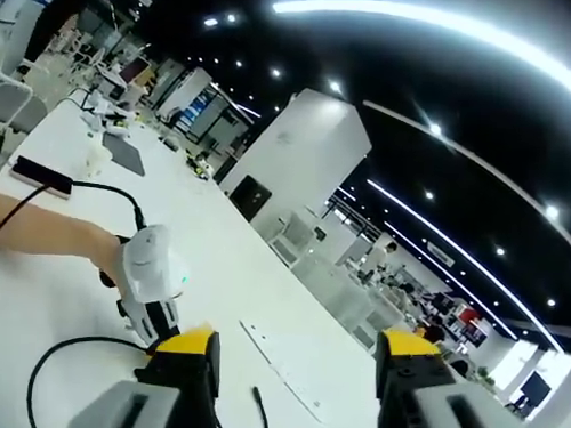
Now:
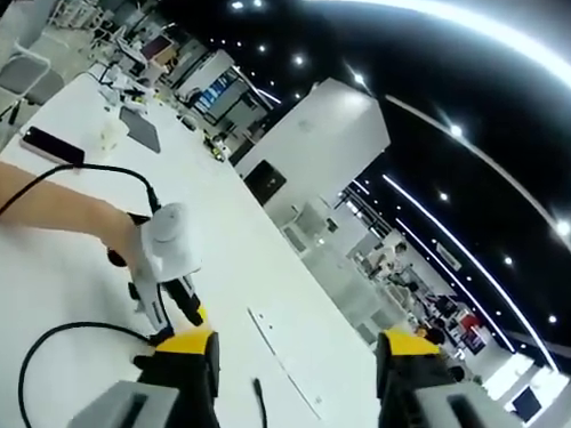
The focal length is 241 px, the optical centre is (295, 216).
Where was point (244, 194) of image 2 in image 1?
[230, 211]
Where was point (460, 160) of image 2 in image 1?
[444, 159]
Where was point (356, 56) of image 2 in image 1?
[333, 65]
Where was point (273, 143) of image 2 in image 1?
[255, 157]
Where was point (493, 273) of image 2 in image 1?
[487, 265]
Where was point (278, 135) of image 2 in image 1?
[259, 149]
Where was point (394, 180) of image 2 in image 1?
[379, 184]
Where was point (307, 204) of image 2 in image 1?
[294, 216]
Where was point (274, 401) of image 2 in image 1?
[274, 407]
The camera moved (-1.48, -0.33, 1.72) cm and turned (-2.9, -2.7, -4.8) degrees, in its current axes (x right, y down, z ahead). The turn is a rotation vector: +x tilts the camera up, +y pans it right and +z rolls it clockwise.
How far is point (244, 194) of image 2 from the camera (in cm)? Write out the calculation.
Same point in image 1: (230, 211)
Lens distortion: small
With the camera's turn undone = (230, 211) rotated by (2.9, 2.7, 4.8) degrees = (243, 194)
Parallax in x = 243 - 244 = -1 px, too small to triangulate
Estimated depth: about 131.5 cm
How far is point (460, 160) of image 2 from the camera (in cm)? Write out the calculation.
Same point in image 1: (444, 159)
Lens distortion: too large to triangulate
Estimated depth: about 284.4 cm
